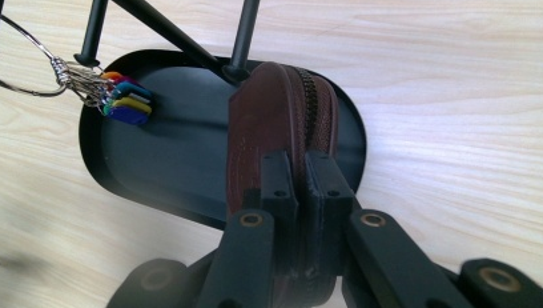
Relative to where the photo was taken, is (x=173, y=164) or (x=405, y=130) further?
(x=173, y=164)

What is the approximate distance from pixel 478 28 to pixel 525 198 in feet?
0.461

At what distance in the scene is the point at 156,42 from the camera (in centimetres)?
33.0

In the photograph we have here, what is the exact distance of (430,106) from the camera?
0.802 ft

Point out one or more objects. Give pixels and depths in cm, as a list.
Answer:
- tray (167,162): 30.6 cm

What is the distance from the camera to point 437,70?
0.246 metres

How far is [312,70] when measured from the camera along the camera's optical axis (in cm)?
27.6

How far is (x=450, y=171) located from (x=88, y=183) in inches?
14.58

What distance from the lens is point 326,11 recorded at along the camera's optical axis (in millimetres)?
278

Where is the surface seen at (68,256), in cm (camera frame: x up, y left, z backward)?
(-11.8, 23.3, -32.6)

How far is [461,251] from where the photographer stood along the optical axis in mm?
227

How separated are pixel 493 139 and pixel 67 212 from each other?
0.436 meters

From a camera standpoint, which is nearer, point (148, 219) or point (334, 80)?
point (334, 80)

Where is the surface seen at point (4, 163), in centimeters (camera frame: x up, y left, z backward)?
(-1.2, 35.0, -37.3)

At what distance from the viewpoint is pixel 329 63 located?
272 millimetres

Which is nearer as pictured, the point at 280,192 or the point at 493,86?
the point at 280,192

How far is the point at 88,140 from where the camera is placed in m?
0.314

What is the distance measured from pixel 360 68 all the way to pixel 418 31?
5.8 cm
